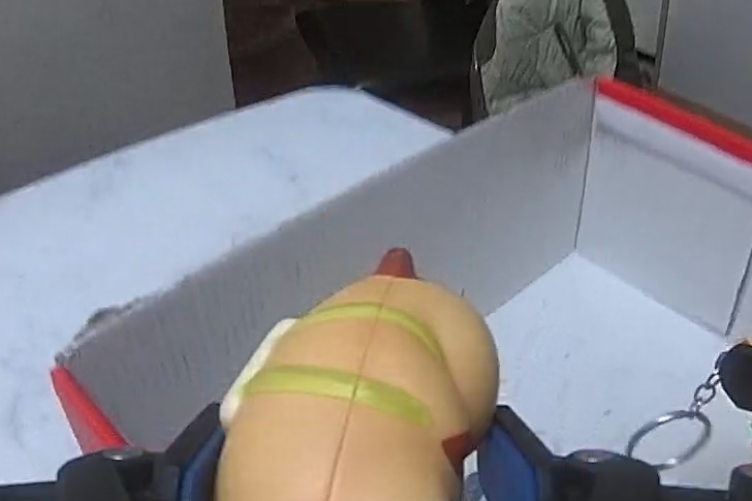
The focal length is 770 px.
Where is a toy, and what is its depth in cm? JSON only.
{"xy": [359, 405], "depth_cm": 11.7}
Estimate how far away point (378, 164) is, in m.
0.495
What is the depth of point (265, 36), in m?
2.623
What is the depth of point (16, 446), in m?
0.315
